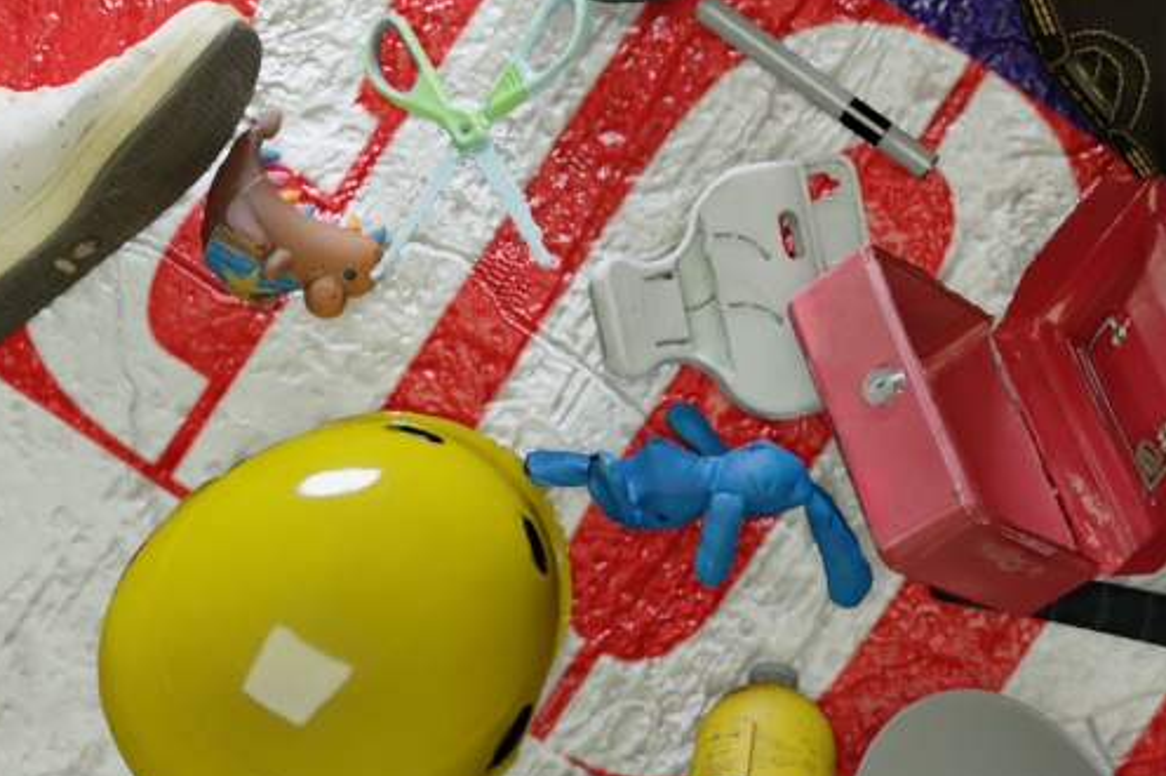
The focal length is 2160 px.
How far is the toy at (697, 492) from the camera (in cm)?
103.1
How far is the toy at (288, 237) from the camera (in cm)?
106.5
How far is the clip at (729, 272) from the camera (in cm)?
104.9
